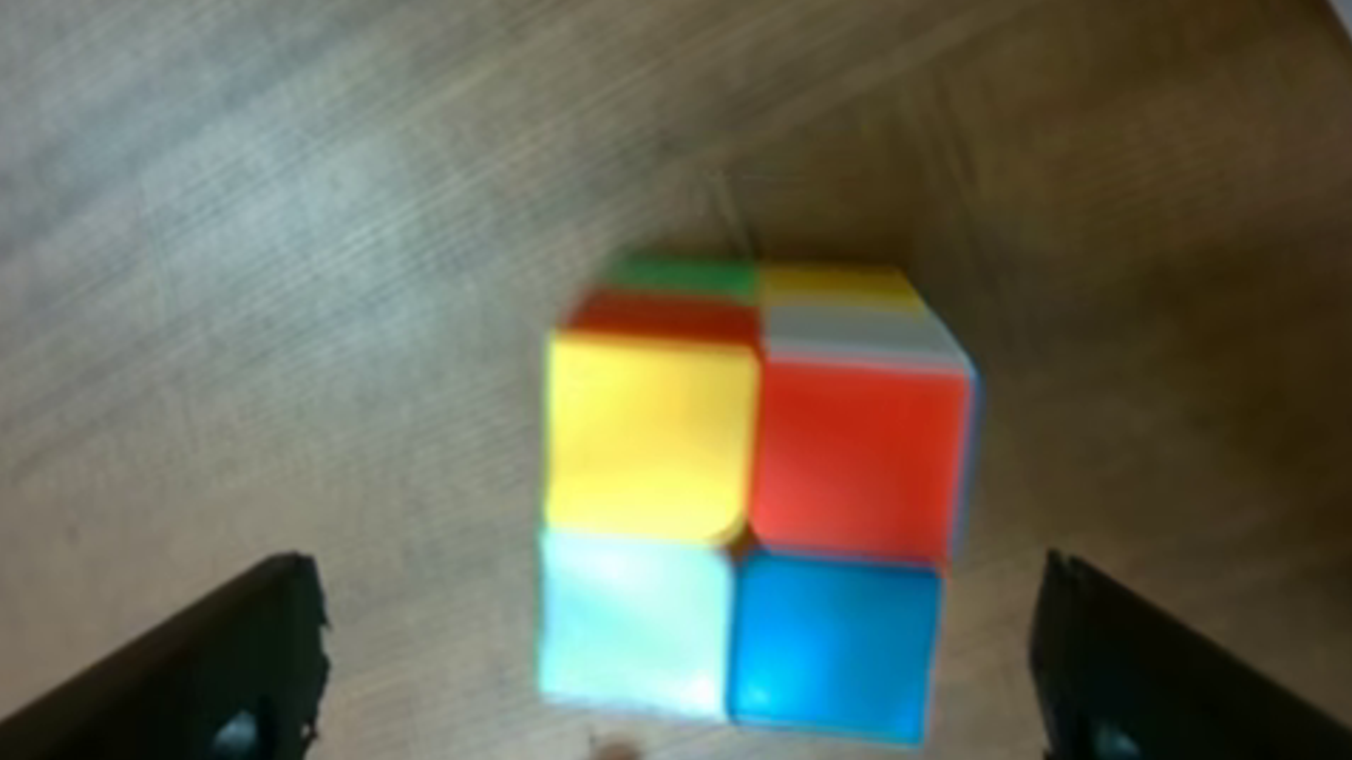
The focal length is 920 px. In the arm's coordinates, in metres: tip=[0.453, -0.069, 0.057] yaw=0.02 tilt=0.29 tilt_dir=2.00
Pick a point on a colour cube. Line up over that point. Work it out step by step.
Colour cube: at (766, 387)
Going straight down, the gripper lands at: (691, 523)
Offset right in the image: about 0.009 m
Offset up in the image: about 0.018 m
Image right, in the arm's axes = (cos(yaw), sin(yaw)) = (cos(0.02), sin(0.02)) = (1.000, 0.020)
Image up, in the arm's axes = (-sin(yaw), cos(yaw)) = (-0.020, 1.000)
Move = offset right * image right + offset up * image up = 0.009 * (1.000, 0.020) + 0.018 * (-0.020, 1.000) = (0.009, 0.018) m
Goal = tip + move = (0.453, -0.069) + (0.009, 0.018) = (0.462, -0.051) m
Distance to move = sqrt(0.009^2 + 0.018^2) = 0.02012 m
Lined up before the move (within 0.02 m)? 0.02012 >= 0.02, so no
